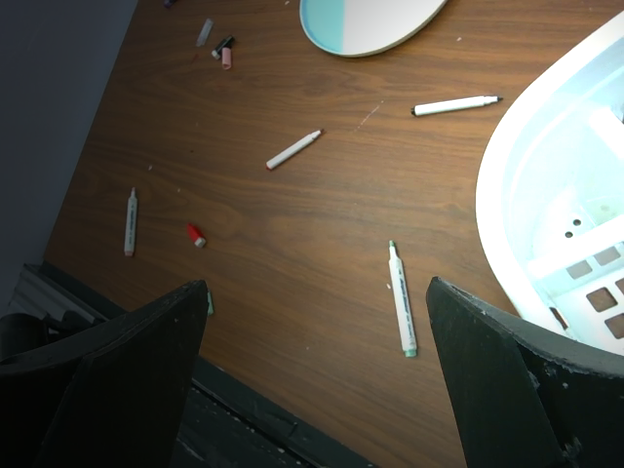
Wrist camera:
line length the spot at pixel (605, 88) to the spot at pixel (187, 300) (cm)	23.5
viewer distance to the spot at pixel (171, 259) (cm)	54.3
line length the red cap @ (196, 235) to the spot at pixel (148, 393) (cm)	43.3
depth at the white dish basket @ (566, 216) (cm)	30.5
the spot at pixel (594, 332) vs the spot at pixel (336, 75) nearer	spot at pixel (594, 332)
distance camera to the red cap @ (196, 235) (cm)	51.2
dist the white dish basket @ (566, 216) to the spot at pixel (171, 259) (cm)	47.6
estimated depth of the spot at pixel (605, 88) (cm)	20.3
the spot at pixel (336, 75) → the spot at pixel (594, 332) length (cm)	37.7
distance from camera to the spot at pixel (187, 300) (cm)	12.5
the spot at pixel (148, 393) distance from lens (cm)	9.9
